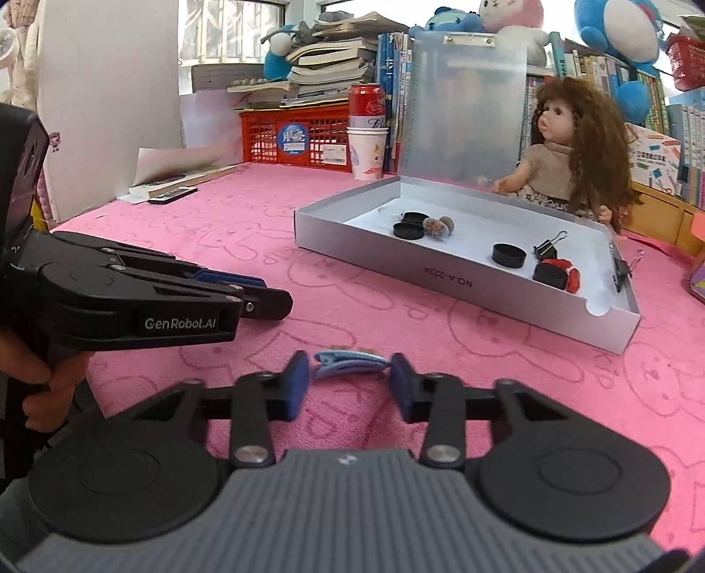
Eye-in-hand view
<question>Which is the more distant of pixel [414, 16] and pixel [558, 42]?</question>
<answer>pixel [414, 16]</answer>
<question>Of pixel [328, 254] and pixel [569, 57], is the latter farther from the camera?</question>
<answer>yes</answer>
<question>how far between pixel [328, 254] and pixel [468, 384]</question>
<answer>about 17.4 centimeters</answer>
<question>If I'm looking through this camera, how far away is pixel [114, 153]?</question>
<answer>about 53.4 centimeters</answer>
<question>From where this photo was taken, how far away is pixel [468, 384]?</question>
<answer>about 16.7 centimeters</answer>
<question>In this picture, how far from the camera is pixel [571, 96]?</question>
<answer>about 31.5 centimeters</answer>
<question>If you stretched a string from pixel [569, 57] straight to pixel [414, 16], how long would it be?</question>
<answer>about 46.3 centimeters</answer>
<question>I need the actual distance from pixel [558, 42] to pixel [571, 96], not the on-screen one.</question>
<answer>about 20.1 centimeters</answer>
